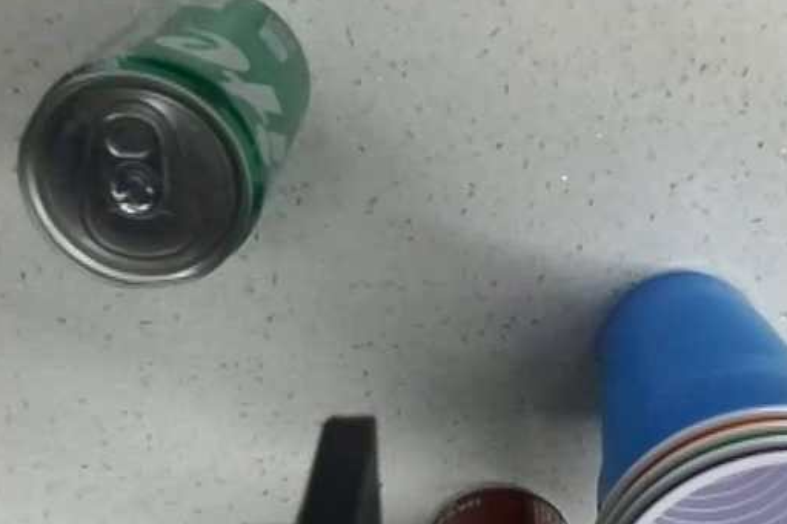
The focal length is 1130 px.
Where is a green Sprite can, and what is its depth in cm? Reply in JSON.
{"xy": [169, 120], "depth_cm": 26.2}
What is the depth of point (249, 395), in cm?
41.8
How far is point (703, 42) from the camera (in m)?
0.359
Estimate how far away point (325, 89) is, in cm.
36.6
